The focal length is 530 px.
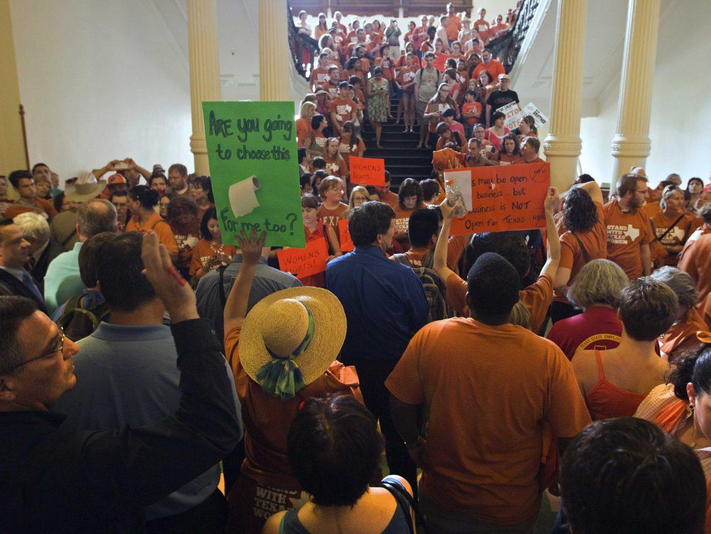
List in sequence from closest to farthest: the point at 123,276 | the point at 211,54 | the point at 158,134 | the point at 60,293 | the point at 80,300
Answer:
the point at 123,276 < the point at 80,300 < the point at 60,293 < the point at 211,54 < the point at 158,134

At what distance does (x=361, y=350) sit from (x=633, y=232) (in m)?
2.76

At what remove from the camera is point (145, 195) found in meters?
4.79

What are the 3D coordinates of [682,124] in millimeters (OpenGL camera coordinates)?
(8208, 3567, -13281)

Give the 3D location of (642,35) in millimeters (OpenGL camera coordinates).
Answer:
(4756, 3827, -8785)

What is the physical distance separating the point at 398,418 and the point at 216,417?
1.19m

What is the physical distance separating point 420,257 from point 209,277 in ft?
4.70

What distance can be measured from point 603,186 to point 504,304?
13.8m

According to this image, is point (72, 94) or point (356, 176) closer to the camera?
point (356, 176)

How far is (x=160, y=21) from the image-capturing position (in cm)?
1350

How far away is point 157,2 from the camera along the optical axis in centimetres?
1308

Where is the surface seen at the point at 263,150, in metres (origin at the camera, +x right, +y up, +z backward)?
(-0.43, 0.54, -2.48)

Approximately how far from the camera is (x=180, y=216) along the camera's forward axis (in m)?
4.99

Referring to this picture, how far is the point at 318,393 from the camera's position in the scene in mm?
1989

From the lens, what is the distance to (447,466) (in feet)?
6.84

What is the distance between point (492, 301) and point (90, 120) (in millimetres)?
10919

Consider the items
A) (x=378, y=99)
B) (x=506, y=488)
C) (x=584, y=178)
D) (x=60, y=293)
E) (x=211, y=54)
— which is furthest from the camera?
(x=378, y=99)

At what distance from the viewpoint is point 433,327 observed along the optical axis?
2.13m

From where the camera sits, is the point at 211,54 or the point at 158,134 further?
the point at 158,134

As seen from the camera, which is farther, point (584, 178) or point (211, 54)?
point (211, 54)

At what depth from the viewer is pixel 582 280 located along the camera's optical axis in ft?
8.89

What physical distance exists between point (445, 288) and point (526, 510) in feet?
5.09

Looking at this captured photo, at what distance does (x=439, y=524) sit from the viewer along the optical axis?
213 centimetres
